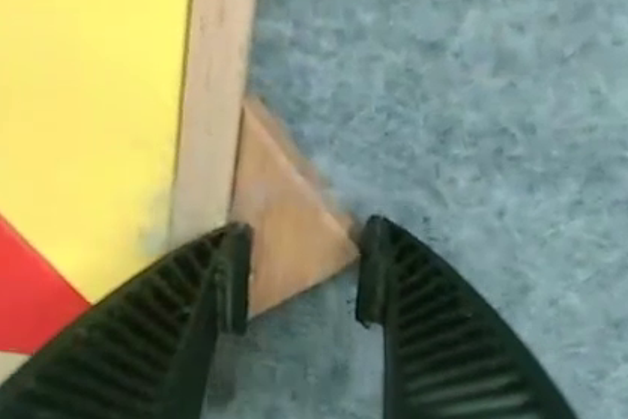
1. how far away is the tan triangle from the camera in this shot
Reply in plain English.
The estimated depth of the tan triangle from the camera is 121 millimeters.
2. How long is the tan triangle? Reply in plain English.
The length of the tan triangle is about 33 millimeters.
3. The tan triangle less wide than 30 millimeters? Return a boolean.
True
